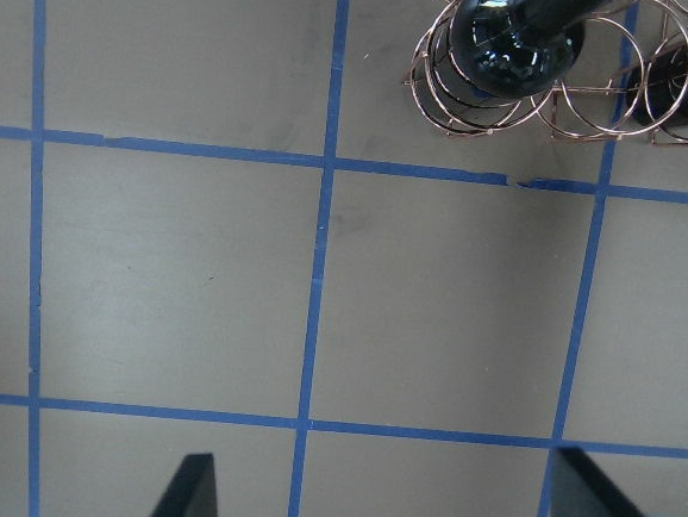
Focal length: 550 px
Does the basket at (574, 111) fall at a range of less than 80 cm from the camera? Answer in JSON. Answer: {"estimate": true}
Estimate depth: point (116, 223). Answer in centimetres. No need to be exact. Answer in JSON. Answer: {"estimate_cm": 47}
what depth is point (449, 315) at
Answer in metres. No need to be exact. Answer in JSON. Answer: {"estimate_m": 0.49}
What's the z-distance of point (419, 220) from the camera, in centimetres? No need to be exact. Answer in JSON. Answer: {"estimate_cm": 48}
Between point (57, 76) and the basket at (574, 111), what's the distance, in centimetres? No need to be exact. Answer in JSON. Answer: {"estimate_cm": 42}
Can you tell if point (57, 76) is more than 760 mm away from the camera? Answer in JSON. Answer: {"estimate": false}
